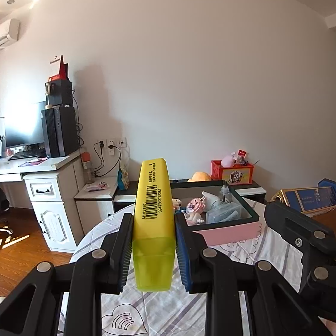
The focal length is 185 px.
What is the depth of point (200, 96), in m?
1.434
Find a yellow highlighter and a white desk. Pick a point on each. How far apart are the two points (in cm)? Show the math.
Yellow highlighter: pixel (153, 201), depth ≈ 12.3 cm
White desk: pixel (48, 177), depth ≈ 106.1 cm
Gap in the image plane ≈ 66.7 cm
Depth gap = 106.1 - 12.3 = 93.8 cm
Distance = √(gap in the image plane² + depth gap²) = √(66.7² + 93.8²) = 115.1 cm
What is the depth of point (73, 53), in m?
1.321
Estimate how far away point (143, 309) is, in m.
0.224
